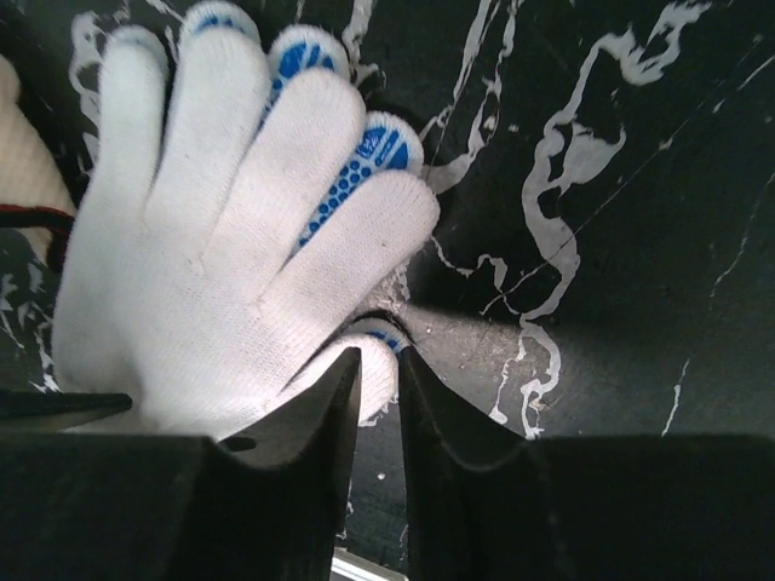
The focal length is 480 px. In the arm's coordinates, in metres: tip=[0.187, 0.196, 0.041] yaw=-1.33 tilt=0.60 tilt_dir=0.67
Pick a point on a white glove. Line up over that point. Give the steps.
White glove: at (191, 308)
Where the gripper would land: (403, 323)
Offset right in the picture ≈ -0.078 m
Offset up in the picture ≈ 0.004 m
Picture right, in the arm's axes = (cos(yaw), sin(yaw)) = (cos(-1.33), sin(-1.33)) = (0.238, -0.971)
Picture up, in the arm's axes = (-sin(yaw), cos(yaw)) = (0.971, 0.238)
Move = offset right × picture right + offset up × picture up = -0.078 × (0.238, -0.971) + 0.004 × (0.971, 0.238) = (-0.015, 0.077) m
Goal = tip + move = (0.187, 0.196) + (-0.015, 0.077) = (0.172, 0.273) m
Length of the move = √((-0.015)² + 0.077²) = 0.078 m
Lined up already (within 0.02 m)? 0.078 ≥ 0.02, so no
